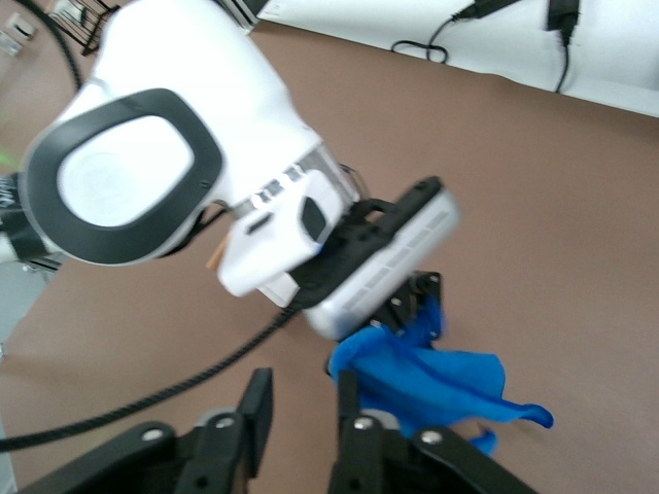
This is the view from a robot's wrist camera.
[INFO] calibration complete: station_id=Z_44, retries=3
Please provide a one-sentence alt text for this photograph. A white robotic arm with a black gripper holds a piece of blue fabric above a brown surface.
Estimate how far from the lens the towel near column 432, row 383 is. 199 millimetres.
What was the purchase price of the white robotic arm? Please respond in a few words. The photo cannot show that.
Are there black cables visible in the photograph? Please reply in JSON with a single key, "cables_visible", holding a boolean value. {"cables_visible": true}
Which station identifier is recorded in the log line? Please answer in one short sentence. The recorded station identifier is Z_44.
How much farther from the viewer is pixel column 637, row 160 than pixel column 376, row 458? 410 millimetres.
